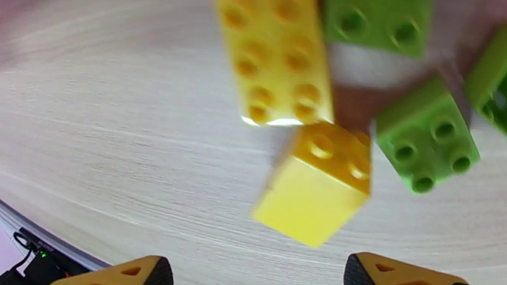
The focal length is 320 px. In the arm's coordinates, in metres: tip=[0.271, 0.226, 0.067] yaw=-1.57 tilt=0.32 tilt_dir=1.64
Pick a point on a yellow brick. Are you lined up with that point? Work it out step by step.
Yellow brick: at (314, 184)
Where the gripper would land: (284, 212)
Gap right in the picture ≈ 0.009 m
Gap up in the picture ≈ 0.016 m
Picture right, in the arm's axes = (cos(yaw), sin(yaw)) = (cos(-1.57), sin(-1.57)) = (0.001, -1.000)
Picture up, in the arm's axes = (-sin(yaw), cos(yaw)) = (1.000, 0.001)
Move = gap right × picture right + gap up × picture up = 0.009 × (0.001, -1.000) + 0.016 × (1.000, 0.001) = (0.016, -0.009) m
New position = tip + move = (0.271, 0.226) + (0.016, -0.009) = (0.287, 0.217) m
Length of the move = √(0.016² + (-0.009)²) = 0.018 m
Lined up (within 0.02 m)? 0.018 < 0.02, so yes
